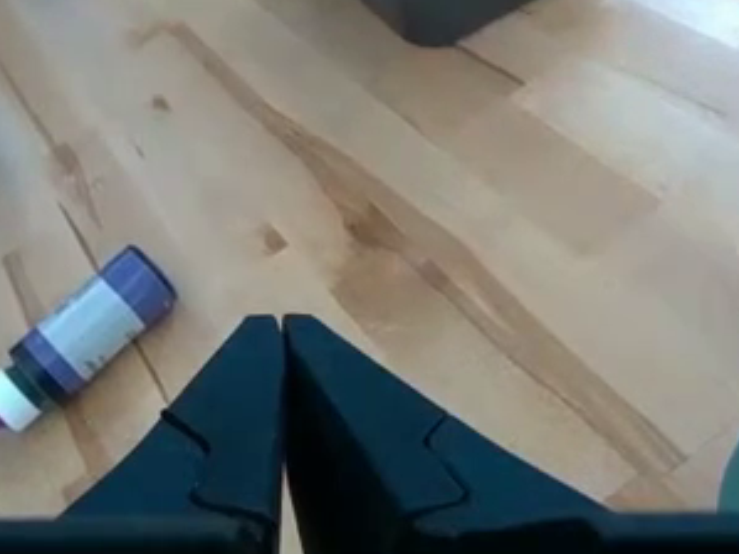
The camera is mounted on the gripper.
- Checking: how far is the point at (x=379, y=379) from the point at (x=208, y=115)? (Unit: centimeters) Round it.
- 40 cm
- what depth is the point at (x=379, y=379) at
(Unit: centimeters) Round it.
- It's about 9 cm away.
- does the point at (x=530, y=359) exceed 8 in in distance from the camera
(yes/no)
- yes
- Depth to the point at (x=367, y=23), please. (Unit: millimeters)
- Roughly 474 mm.
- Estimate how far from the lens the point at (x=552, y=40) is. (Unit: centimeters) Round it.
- Looks like 43 cm.
